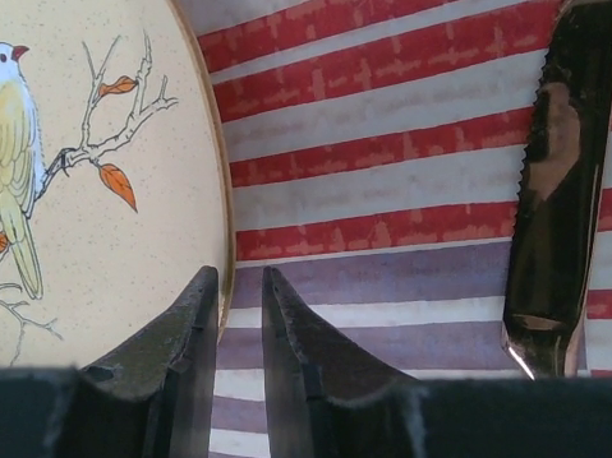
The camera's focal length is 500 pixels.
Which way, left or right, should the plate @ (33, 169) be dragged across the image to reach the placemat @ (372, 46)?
right
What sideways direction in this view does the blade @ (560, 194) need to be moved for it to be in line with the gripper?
left
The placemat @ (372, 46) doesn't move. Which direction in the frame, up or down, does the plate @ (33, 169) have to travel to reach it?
up
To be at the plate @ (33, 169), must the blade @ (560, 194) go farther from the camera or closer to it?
farther
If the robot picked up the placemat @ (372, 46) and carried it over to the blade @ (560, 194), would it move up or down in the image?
down
